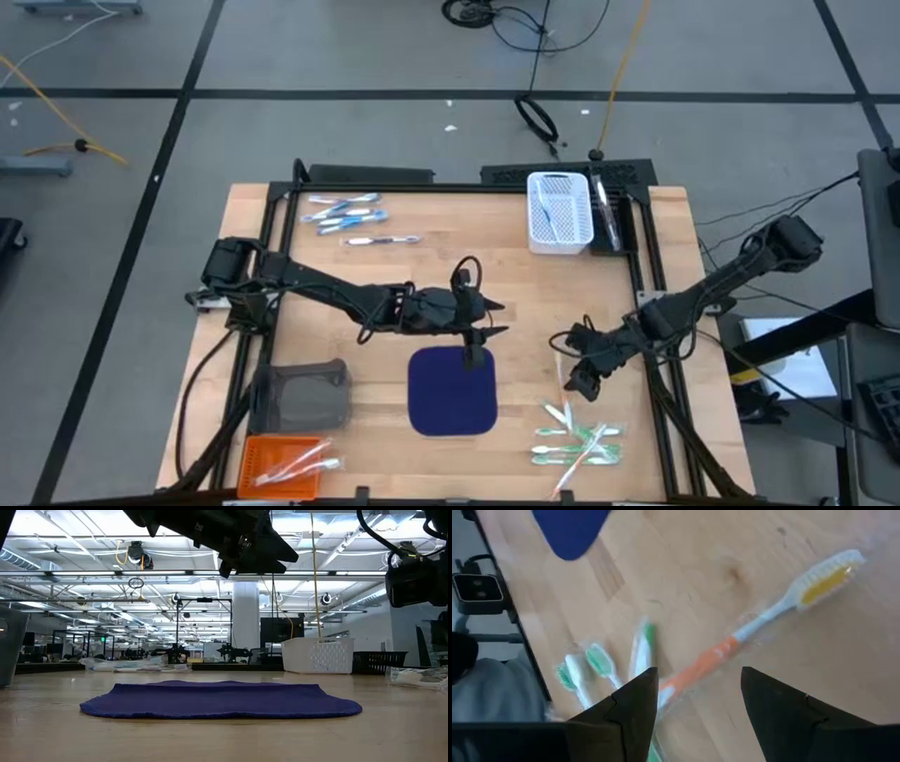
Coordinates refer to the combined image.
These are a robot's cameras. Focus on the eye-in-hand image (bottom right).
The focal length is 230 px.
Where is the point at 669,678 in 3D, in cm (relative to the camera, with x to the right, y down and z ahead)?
(-0.6, 2.9, 16.2)

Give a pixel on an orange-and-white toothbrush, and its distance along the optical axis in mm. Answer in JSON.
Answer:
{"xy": [753, 630], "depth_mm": 123}

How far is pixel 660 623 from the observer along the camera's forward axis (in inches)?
6.32

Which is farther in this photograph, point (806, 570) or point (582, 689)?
point (582, 689)

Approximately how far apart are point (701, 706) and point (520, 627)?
0.278 meters

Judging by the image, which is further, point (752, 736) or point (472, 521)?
point (472, 521)

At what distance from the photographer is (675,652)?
6.15 inches

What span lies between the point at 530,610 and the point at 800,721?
12.20 inches

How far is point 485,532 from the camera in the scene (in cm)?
33.0

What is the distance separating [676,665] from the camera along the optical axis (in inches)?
6.16

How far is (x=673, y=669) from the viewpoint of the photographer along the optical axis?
0.520 feet

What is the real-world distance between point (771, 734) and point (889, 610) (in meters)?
0.071

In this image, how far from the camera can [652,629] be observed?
163 mm

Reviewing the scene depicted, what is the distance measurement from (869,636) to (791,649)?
0.102 ft

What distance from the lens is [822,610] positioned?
104 millimetres

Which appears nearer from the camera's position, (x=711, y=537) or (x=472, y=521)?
(x=711, y=537)

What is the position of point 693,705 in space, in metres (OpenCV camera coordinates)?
(0.011, 0.046, 0.153)

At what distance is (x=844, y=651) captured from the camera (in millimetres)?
101
